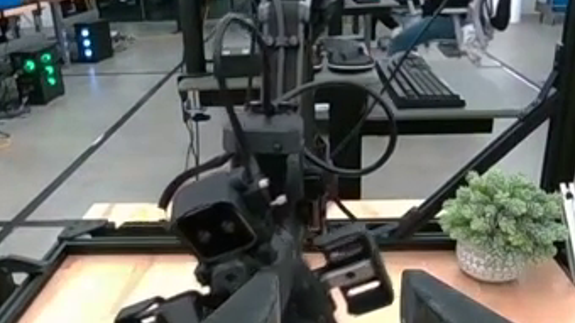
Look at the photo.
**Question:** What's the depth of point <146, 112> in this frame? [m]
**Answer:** 4.50 meters

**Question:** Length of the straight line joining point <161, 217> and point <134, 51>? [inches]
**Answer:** 229 inches

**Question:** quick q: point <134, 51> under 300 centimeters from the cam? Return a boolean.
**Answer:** false

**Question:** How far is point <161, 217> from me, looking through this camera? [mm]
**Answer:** 907 millimeters

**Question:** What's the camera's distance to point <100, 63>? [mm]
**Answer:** 6015 millimeters

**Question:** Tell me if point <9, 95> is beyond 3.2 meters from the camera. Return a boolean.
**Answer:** true

